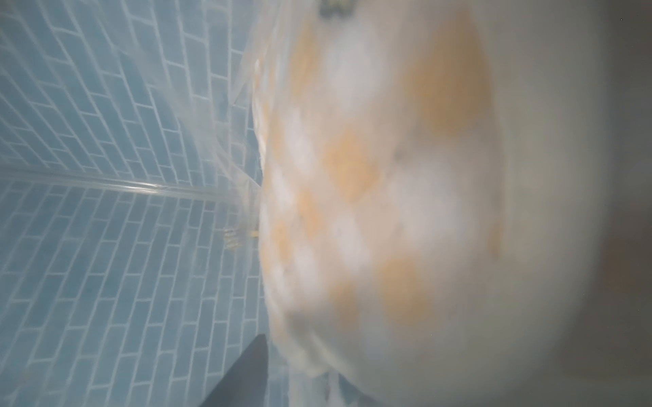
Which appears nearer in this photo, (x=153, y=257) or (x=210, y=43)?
(x=210, y=43)

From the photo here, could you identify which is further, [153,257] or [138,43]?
[153,257]

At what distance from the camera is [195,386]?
23.10 inches

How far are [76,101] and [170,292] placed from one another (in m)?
0.479

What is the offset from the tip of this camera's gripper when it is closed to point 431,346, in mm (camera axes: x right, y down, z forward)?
(28, -15, -31)

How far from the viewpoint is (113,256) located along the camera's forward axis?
63.9cm

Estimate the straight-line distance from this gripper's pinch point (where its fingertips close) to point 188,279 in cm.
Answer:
73.5

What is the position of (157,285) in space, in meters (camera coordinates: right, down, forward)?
(-0.485, 0.201, 0.648)

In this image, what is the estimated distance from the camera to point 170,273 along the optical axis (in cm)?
67.1

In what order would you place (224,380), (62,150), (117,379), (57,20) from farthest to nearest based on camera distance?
(62,150)
(117,379)
(57,20)
(224,380)

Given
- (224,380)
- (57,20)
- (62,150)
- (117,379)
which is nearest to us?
(224,380)

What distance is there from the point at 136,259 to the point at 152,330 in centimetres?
19.2

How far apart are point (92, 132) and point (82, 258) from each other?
31.4cm

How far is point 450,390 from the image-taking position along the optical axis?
6.5cm

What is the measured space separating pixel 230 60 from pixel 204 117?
0.168m

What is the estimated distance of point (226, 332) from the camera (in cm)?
66.1

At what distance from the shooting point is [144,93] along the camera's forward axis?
1.647ft

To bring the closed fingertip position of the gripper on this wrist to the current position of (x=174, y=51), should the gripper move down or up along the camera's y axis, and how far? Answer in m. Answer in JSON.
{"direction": "up", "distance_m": 0.335}

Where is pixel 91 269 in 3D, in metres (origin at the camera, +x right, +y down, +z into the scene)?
(-0.632, 0.148, 0.609)

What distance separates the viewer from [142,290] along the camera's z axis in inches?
24.82

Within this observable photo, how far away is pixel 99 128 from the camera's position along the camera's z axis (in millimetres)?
561

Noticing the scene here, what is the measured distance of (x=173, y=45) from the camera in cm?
43.1

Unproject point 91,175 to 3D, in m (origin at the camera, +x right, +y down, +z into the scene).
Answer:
(-0.711, -0.097, 0.686)

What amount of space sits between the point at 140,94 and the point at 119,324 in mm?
529

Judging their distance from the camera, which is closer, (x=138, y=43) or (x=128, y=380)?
(x=138, y=43)

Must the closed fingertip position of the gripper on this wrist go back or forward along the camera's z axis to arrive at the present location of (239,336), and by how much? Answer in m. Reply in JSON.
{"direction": "forward", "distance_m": 0.575}

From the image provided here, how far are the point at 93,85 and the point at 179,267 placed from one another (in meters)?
0.459
